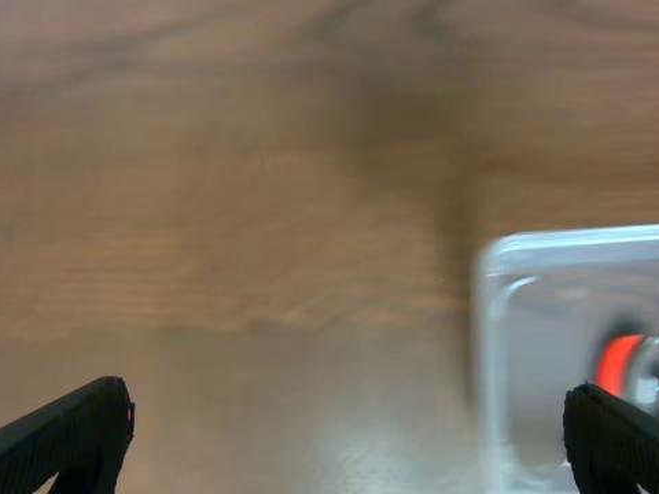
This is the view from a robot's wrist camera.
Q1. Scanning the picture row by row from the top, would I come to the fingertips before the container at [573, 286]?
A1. No

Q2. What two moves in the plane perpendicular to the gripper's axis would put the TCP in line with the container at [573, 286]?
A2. 16.4 centimeters right, then 9.6 centimeters down

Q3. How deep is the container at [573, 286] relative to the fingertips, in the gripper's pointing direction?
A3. Approximately 21.0 centimeters

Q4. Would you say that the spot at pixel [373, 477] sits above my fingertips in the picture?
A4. No

